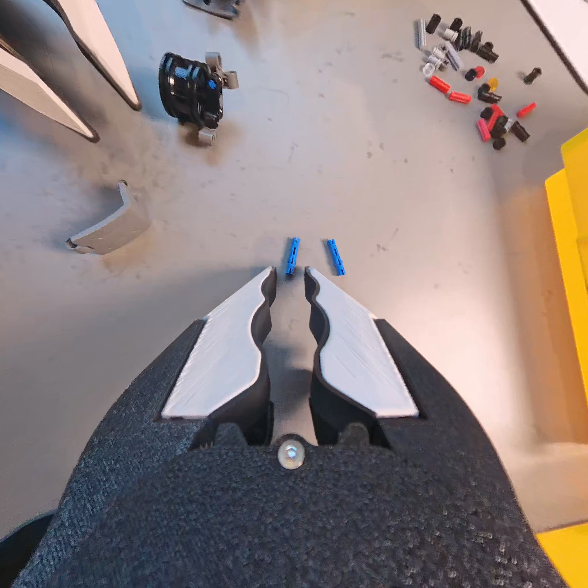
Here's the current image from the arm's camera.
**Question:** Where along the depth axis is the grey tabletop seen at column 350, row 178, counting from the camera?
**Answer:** 17.1 centimetres.

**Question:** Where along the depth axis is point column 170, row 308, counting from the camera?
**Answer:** 14.7 centimetres.

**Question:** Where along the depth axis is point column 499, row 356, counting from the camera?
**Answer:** 16.5 centimetres.

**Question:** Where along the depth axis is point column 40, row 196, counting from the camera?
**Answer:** 14.6 centimetres.

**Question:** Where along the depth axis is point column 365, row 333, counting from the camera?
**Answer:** 8.8 centimetres.

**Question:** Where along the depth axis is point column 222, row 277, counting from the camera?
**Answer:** 15.2 centimetres.

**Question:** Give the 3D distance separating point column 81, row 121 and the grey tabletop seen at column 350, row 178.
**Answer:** 15.0 centimetres.

